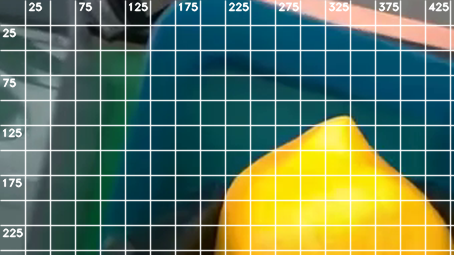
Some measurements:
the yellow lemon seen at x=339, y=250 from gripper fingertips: 3.7 centimetres
